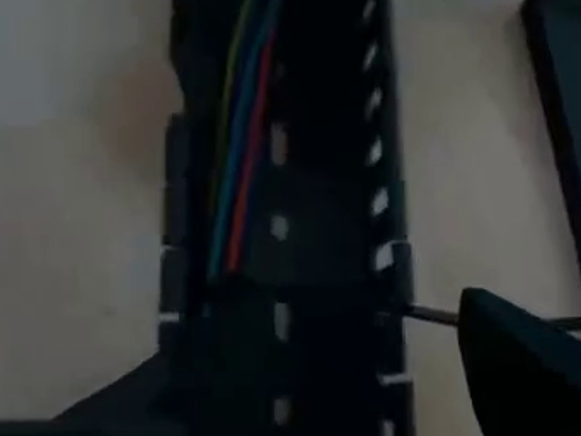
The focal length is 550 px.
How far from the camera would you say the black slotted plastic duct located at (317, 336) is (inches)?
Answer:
5.9 inches
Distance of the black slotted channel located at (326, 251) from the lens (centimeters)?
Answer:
15.5 centimeters
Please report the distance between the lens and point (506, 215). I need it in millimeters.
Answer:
178 millimeters
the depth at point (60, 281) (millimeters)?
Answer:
161 millimeters
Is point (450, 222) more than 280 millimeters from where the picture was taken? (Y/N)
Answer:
N
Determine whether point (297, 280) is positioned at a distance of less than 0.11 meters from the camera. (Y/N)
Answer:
N
